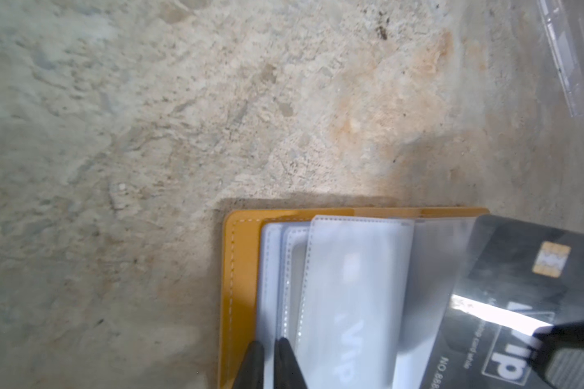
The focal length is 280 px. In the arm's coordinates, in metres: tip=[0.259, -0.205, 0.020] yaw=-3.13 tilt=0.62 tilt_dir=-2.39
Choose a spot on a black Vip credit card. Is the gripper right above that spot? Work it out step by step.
Black Vip credit card: pixel (520, 274)
Spot straight below the gripper: (261, 336)
Offset right in the image ≈ 0.088 m
Offset up in the image ≈ 0.021 m
Image right, in the arm's axes = (cos(yaw), sin(yaw)) = (cos(-3.13), sin(-3.13)) = (-1.000, -0.012)
Image up, in the arm's axes = (-sin(yaw), cos(yaw)) = (0.012, -1.000)
Move = offset right * image right + offset up * image up = 0.088 * (-1.000, -0.012) + 0.021 * (0.012, -1.000) = (-0.088, -0.022) m
Goal = tip + move = (0.259, -0.205) + (-0.088, -0.022) = (0.171, -0.227) m
Distance to move = sqrt((-0.088)^2 + (-0.022)^2) = 0.091 m
Lined up (within 0.02 m)? 0.091 >= 0.02, so no
